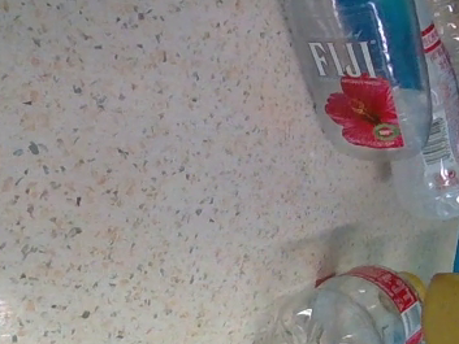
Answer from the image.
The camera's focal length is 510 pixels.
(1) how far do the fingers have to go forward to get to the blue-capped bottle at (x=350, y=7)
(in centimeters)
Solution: Moving straight along its axis, the tool tip reaches the level of the blue-capped bottle at (x=350, y=7) after 16.9 centimetres.
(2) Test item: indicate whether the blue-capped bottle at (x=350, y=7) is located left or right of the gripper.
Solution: The blue-capped bottle at (x=350, y=7) is positioned to the gripper's right.
